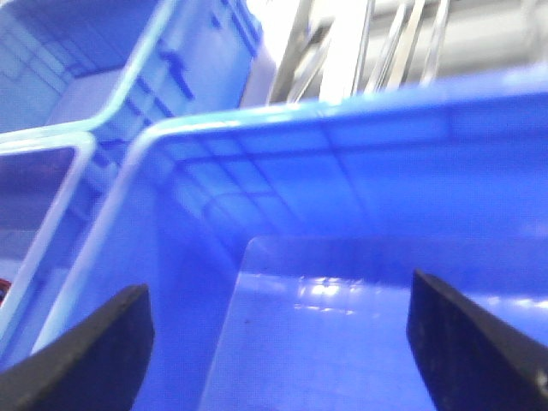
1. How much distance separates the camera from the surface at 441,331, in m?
0.096
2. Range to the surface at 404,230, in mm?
341
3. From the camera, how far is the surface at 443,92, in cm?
22.0
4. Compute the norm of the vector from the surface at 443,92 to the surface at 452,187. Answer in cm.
8.2
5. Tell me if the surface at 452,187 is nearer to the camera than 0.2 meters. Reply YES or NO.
NO
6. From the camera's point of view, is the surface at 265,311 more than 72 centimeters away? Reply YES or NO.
NO
